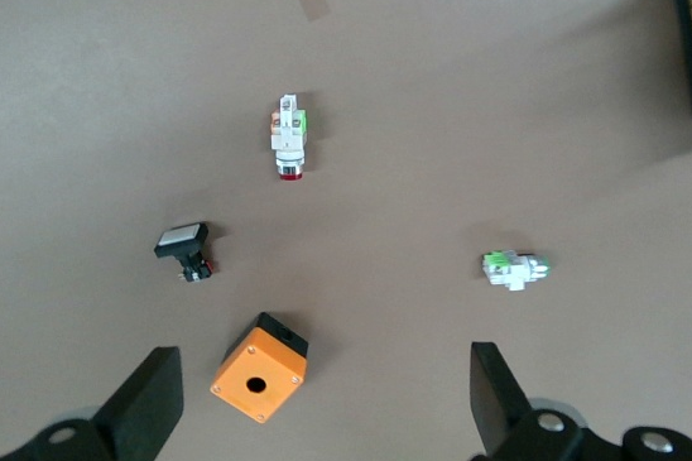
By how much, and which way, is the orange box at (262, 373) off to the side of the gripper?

left 94 millimeters

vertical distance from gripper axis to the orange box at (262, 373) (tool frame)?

down 181 millimeters

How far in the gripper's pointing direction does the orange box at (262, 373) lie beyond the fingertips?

336 millimeters

